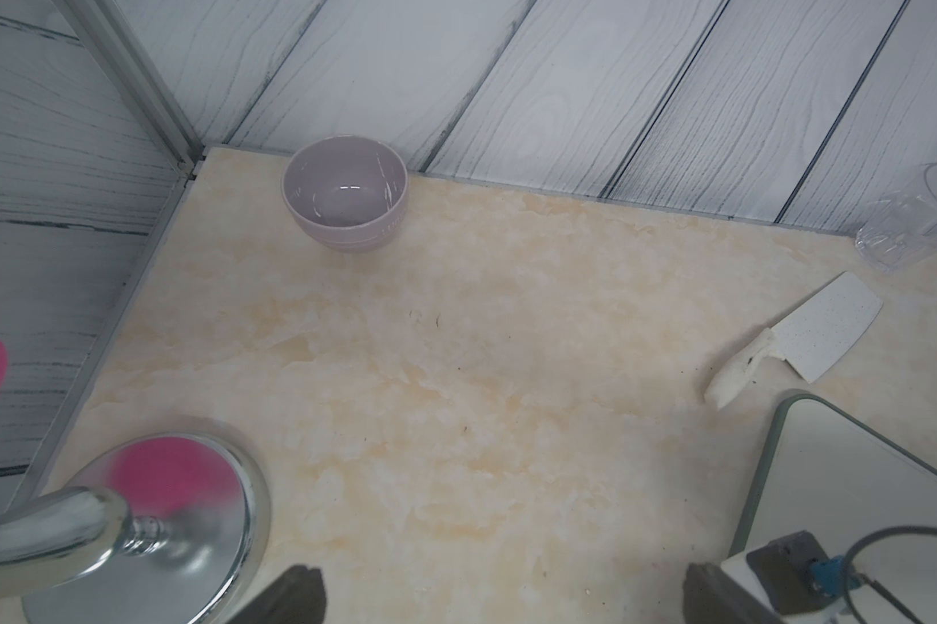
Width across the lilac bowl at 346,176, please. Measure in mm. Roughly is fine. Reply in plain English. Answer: 114 mm wide.
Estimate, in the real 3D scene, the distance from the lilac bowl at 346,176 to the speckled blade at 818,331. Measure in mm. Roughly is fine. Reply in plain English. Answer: It's about 541 mm.
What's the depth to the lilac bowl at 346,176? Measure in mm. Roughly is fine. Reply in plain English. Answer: Its depth is about 401 mm.
